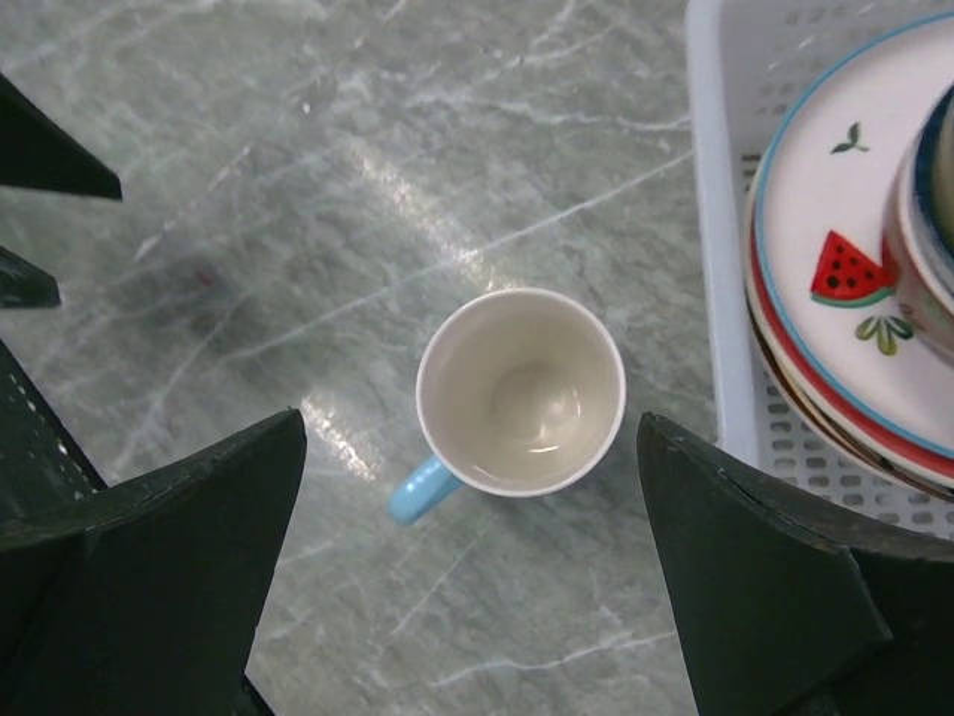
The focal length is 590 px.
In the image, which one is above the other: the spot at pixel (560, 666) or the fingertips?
the fingertips
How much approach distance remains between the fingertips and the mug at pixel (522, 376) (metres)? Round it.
about 0.12 metres
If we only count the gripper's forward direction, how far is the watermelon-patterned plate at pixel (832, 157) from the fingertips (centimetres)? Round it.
about 16 centimetres
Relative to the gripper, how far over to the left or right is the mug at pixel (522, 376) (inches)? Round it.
1 inch right
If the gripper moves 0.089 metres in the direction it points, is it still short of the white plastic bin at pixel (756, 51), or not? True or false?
true
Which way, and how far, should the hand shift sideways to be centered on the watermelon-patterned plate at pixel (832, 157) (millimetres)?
161 millimetres right
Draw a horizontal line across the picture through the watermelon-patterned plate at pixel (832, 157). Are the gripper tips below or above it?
below
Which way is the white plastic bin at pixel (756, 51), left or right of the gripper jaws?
right
